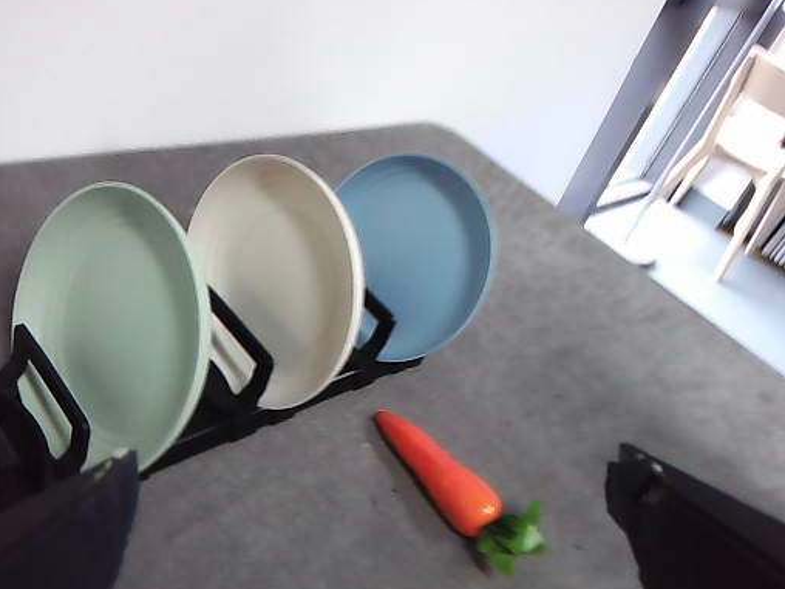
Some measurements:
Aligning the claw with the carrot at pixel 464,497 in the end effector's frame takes 68 millimeters right and 246 millimeters down.
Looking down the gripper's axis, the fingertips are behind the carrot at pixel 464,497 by 357 millimeters.
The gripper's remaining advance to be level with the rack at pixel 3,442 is 270 millimeters.
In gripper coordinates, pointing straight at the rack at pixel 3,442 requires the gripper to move down.
